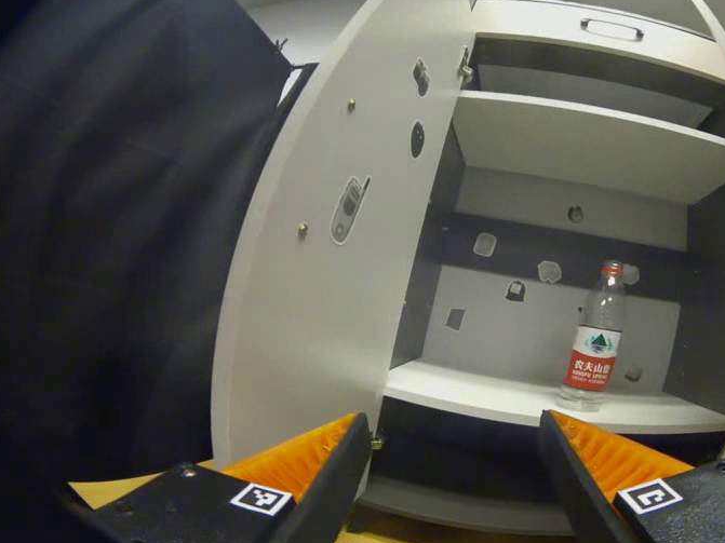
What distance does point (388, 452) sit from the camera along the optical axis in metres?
0.537

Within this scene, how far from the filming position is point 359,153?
233 millimetres

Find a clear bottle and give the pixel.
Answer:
[595, 352]

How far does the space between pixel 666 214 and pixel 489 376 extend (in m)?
0.499

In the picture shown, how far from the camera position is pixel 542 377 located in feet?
1.825

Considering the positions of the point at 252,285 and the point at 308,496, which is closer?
the point at 308,496

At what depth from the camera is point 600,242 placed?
52.6 cm

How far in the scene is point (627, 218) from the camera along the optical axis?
50.3 cm

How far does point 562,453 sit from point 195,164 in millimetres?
902

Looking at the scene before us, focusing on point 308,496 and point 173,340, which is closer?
point 308,496

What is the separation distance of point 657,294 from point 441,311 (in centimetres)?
42.9

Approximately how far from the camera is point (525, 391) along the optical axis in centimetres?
44.8

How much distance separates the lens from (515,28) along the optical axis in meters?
0.374

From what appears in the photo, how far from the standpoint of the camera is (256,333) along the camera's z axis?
179mm

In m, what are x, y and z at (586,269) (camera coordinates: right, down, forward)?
(0.405, 0.000, 0.535)

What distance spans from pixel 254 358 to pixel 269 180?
0.106m

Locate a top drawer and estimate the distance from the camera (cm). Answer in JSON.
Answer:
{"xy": [600, 36], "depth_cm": 31.5}

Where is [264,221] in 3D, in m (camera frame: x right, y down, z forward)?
(-0.051, -0.027, 0.168)
